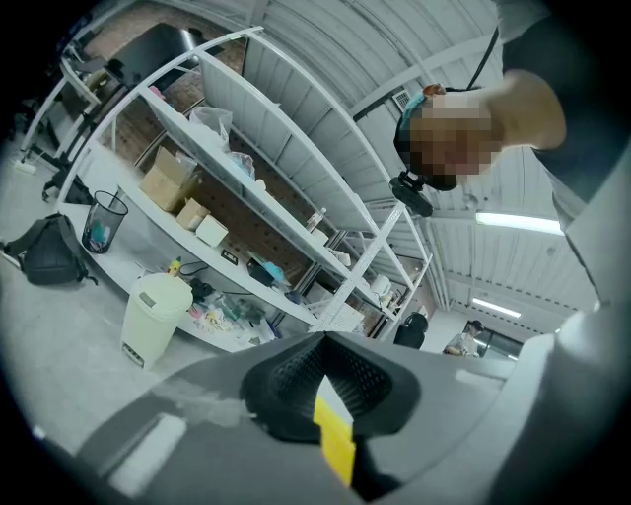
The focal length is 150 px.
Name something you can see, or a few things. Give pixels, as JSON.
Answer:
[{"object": "bin", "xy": [153, 316]}]

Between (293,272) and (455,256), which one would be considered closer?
(293,272)

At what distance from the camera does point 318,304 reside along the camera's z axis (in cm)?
113.1

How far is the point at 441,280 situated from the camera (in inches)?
110.68

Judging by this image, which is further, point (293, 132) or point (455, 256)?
point (455, 256)

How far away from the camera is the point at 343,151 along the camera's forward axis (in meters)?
1.14

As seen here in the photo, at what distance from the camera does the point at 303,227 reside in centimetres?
82.8

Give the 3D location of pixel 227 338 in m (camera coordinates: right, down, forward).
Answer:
(-0.565, 0.507, 0.750)

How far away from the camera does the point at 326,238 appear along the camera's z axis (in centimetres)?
93.5

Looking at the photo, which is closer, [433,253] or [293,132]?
[293,132]

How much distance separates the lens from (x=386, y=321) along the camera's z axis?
6.111ft

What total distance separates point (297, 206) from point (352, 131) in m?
0.82

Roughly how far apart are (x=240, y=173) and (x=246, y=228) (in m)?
0.69

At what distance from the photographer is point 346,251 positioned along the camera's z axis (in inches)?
69.45

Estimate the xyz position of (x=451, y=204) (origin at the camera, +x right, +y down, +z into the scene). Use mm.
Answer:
(1944, -759, 1736)

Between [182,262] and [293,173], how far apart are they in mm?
1154

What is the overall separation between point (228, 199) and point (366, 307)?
7.228ft

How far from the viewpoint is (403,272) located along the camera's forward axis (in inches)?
55.18
